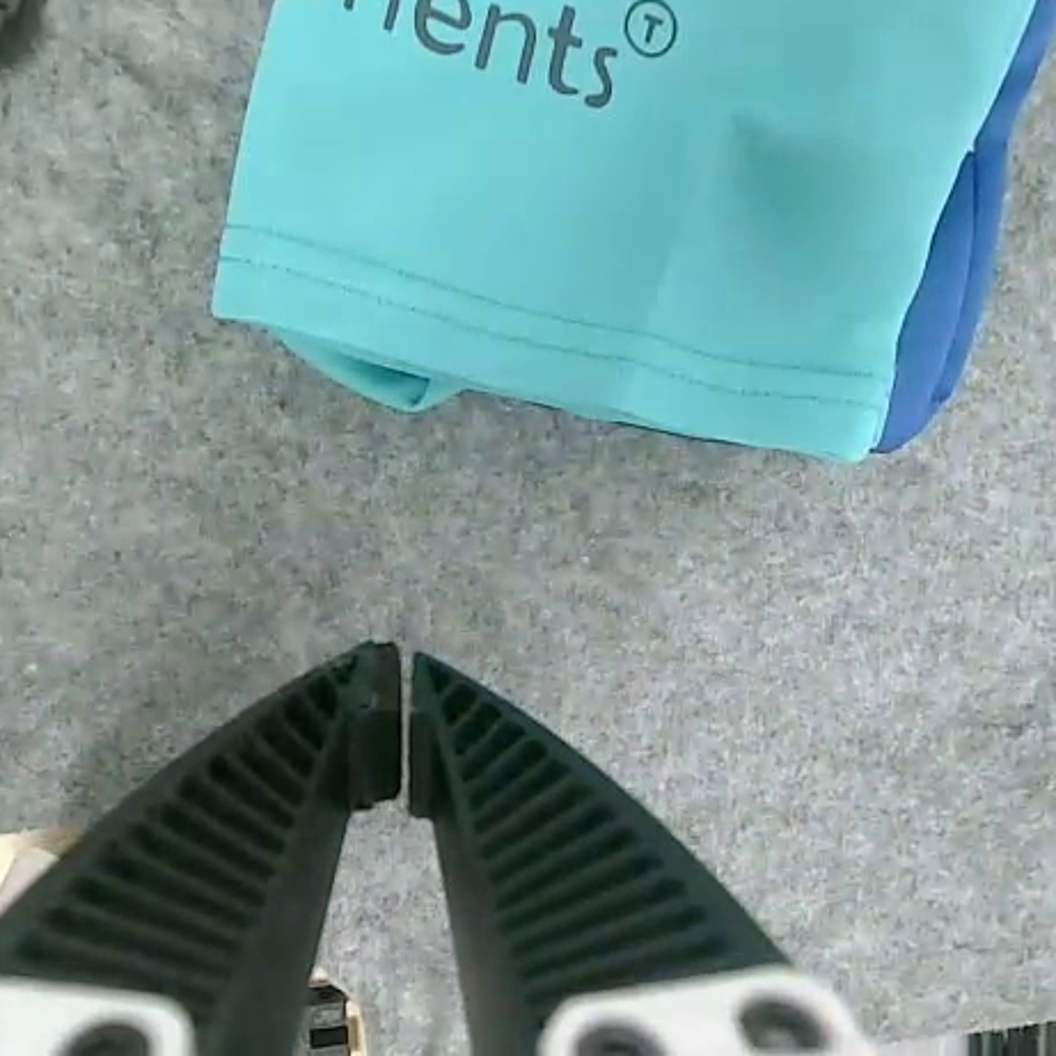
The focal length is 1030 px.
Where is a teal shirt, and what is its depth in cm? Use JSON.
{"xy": [631, 191], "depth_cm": 21.2}
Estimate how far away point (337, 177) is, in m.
0.20
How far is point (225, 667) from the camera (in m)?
0.26
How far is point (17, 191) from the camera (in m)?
0.23
